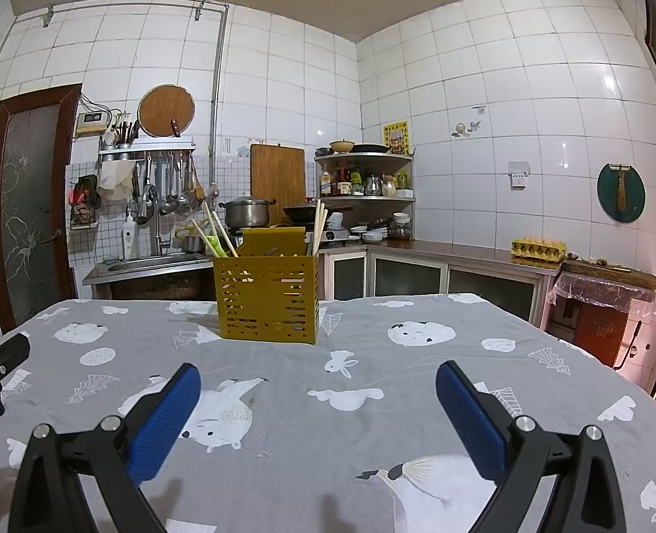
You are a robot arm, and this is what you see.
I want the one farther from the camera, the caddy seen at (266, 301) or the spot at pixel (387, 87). The spot at pixel (387, 87)
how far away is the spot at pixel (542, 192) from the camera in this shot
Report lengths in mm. 1331 mm
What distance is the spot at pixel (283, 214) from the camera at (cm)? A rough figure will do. 198 cm
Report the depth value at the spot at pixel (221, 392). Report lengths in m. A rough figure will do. 0.27 m
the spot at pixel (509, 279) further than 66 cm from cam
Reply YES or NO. YES
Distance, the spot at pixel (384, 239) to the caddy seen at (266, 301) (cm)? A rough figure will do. 176 cm
